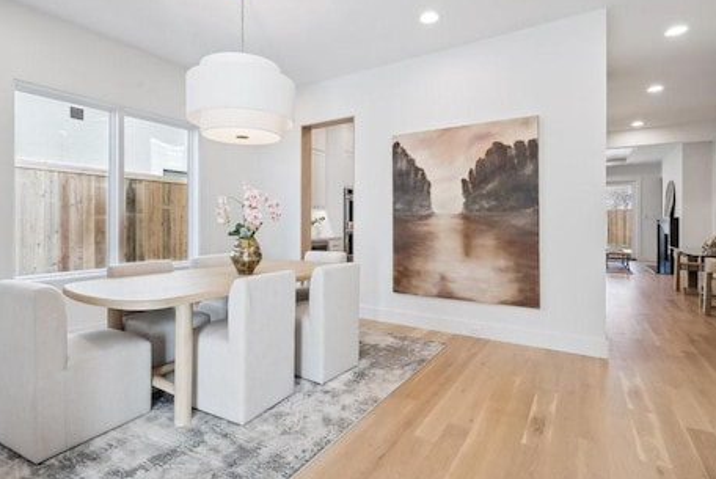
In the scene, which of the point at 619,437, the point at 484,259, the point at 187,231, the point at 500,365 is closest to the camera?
the point at 619,437

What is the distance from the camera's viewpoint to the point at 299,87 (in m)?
4.94

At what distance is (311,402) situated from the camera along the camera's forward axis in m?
2.30

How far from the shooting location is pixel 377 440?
1.93 m

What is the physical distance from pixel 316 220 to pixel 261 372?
13.1 feet

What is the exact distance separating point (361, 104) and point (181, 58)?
201cm

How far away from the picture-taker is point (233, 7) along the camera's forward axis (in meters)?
3.14

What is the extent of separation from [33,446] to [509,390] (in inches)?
101

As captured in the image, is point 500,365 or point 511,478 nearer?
point 511,478

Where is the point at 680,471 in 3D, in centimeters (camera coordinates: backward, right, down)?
(-170, 138, 100)

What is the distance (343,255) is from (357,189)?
114cm

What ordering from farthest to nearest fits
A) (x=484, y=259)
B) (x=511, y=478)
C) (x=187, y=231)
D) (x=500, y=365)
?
(x=187, y=231), (x=484, y=259), (x=500, y=365), (x=511, y=478)

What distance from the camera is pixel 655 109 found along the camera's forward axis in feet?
19.8

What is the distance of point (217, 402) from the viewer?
2.10 metres

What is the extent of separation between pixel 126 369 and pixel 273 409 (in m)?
0.81

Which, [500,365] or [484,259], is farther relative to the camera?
[484,259]

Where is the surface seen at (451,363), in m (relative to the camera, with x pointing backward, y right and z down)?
(-3.03, 0.72, 0.96)

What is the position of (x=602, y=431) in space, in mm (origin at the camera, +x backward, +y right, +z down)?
(-2045, 1262, 992)

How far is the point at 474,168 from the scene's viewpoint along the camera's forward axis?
369 cm

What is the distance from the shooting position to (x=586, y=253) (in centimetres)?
326

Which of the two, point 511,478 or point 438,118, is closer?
point 511,478

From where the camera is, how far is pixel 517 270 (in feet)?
11.5

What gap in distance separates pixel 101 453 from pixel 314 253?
220 cm
